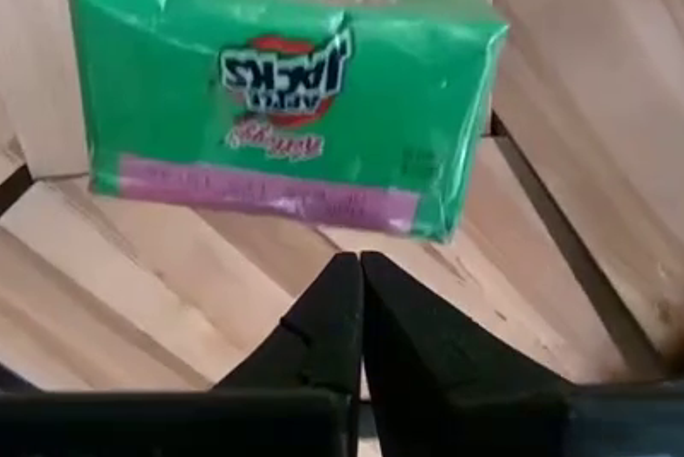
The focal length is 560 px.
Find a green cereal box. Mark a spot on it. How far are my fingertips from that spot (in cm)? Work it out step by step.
Where the fingertips would meet: at (366, 273), depth: about 10.9 cm
Green cereal box: at (288, 48), depth: about 8.5 cm
Ahead = object depth - fingertip depth = 8.5 - 10.9 = -2.4 cm
Right of the fingertips: about -1.4 cm
Down from the fingertips: about -3.8 cm
Distance = sqrt(ahead^2 + right^2 + down^2) = sqrt((-2.4)^2 + (-1.4)^2 + (-3.8)^2) = 4.7 cm
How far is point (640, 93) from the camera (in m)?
0.261
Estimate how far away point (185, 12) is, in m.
0.083
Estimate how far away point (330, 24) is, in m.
0.083
